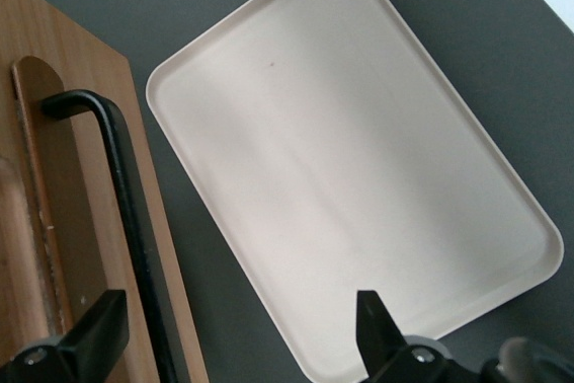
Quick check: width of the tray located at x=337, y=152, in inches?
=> Around 10.8 inches.
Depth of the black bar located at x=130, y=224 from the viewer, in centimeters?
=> Around 15.5 centimeters.
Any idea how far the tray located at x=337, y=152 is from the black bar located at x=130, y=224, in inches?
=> Around 11.0 inches.
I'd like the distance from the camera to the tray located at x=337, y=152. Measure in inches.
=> Around 15.7 inches.
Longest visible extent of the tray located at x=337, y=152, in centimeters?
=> Around 39.4 centimeters.
